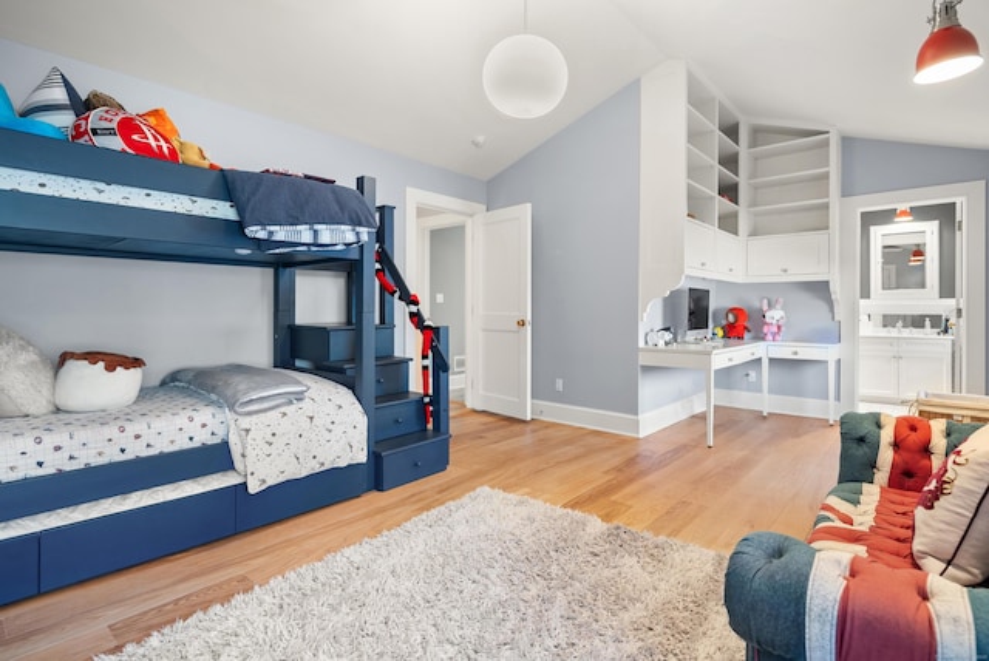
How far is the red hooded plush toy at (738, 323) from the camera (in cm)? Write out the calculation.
Edge pixels: (736, 306), (736, 339)
Actual size ≈ 33.7 cm
Size in pixels = 339 − 306 = 33 px
Focal length ≈ 510 px
Distance from the camera = focal length × actual size / size in pixels = 510 × 33.7 / 33 = 520.8 cm
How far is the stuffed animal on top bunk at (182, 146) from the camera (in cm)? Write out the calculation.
Edge pixels: (149, 109), (208, 169)
Actual size ≈ 39.0 cm
Size in pixels = √((208 − 149)² + (169 − 109)²) = 84 px
Distance from the camera = focal length × actual size / size in pixels = 510 × 39.0 / 84 = 236.8 cm
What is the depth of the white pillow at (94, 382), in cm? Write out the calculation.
Edge pixels: (55, 381), (142, 381)
Actual size ≈ 38.0 cm
Size in pixels = 142 − 55 = 87 px
Distance from the camera = focal length × actual size / size in pixels = 510 × 38.0 / 87 = 222.8 cm
